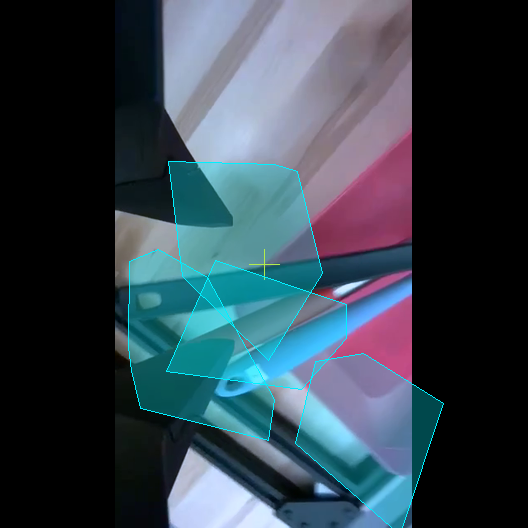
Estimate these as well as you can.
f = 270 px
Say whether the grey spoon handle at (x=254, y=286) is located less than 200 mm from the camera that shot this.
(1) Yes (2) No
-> 1
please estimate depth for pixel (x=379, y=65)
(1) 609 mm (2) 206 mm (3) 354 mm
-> 2
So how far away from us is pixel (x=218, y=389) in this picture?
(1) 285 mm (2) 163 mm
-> 2
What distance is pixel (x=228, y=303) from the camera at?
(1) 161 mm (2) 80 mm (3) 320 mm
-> 1
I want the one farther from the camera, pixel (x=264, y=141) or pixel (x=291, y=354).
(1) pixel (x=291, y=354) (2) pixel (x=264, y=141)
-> 2
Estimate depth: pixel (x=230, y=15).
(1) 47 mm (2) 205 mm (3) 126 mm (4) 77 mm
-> 2
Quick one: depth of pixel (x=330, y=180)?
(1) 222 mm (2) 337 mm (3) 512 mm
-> 1
